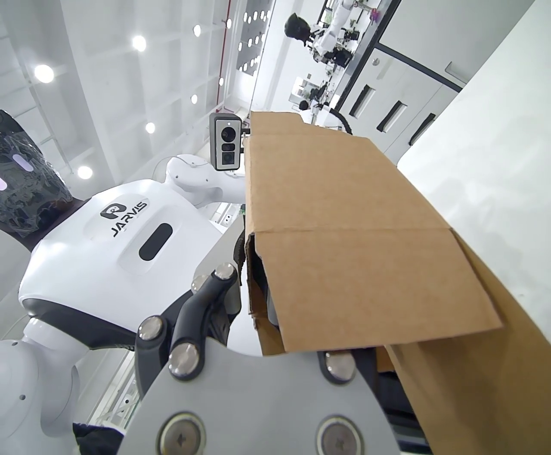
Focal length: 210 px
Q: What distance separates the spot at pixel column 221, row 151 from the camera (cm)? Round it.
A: 26cm.
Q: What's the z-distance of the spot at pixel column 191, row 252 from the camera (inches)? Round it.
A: 14in.
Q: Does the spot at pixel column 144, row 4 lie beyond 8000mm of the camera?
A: No.
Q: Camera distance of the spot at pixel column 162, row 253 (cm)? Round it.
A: 31cm.
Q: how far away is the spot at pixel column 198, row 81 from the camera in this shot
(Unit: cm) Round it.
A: 586cm.
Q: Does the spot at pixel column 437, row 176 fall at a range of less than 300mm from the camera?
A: No.
